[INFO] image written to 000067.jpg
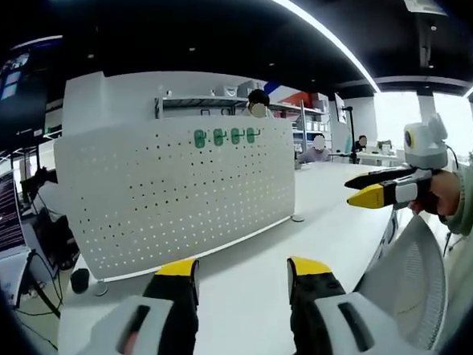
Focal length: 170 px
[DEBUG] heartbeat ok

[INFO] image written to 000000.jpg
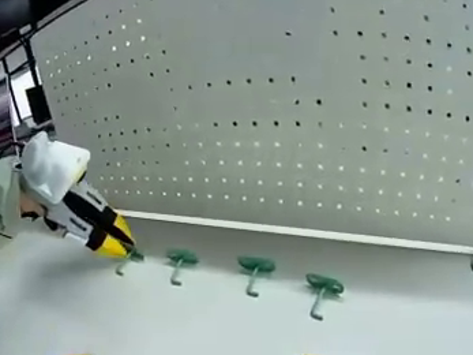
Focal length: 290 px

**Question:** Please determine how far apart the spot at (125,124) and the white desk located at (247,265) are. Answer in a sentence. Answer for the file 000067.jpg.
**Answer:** That's roughly 43.6 cm.

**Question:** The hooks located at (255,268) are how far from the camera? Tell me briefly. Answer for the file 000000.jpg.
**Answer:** About 32.2 cm.

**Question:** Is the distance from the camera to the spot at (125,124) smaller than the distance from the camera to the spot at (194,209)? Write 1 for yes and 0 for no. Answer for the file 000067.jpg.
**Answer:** 1

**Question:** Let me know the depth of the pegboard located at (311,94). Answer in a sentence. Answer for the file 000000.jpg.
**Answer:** I'd estimate 30.3 cm.

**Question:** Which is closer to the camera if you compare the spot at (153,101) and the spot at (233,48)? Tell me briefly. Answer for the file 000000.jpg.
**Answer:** the spot at (233,48)

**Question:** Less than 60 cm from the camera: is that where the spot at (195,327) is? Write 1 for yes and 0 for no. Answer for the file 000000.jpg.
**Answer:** 1

